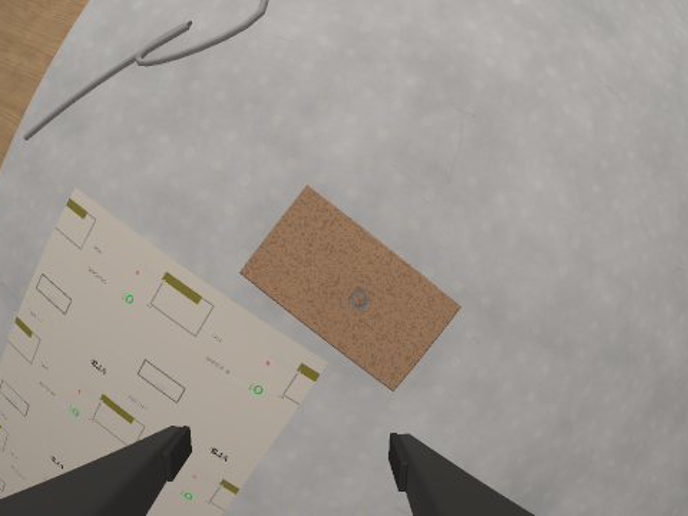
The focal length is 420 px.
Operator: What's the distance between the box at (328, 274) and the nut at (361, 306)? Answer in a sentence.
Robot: Measured point to point, the box at (328, 274) and the nut at (361, 306) are 2.5 centimeters apart.
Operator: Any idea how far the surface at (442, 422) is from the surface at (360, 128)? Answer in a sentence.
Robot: The direct distance between the surface at (442, 422) and the surface at (360, 128) works out to 19.3 centimeters.
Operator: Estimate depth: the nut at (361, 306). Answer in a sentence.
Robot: The photo places the nut at (361, 306) at a depth of 22.4 centimeters.
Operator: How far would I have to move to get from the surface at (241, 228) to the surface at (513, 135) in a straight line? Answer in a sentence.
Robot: Measured point to point, the surface at (241, 228) and the surface at (513, 135) are 18.4 centimeters apart.
